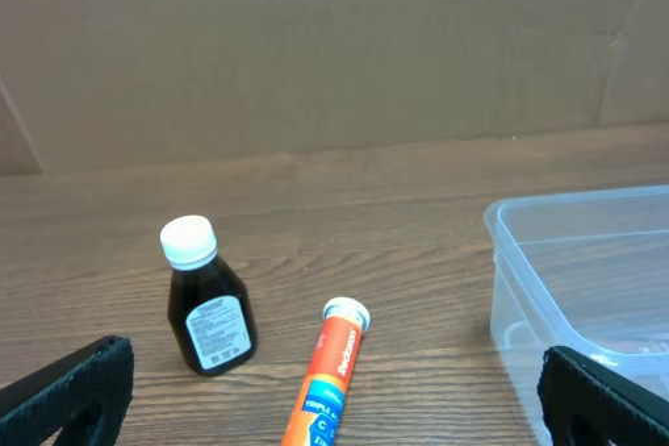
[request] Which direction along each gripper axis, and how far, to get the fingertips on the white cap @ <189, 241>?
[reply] Left 8.5 centimetres, then down 5.5 centimetres, then forward 14.7 centimetres
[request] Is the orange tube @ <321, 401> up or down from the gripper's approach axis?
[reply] Down
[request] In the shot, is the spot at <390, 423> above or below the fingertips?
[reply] Below
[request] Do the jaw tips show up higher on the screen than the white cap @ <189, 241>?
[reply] No
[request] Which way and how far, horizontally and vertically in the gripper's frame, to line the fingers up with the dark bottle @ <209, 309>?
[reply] Left 7.8 centimetres, then down 10.1 centimetres
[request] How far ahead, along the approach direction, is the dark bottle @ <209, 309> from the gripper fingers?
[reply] Roughly 14.1 centimetres
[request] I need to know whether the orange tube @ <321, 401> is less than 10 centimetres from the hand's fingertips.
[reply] No
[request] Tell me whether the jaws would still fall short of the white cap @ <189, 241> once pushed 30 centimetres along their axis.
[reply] No
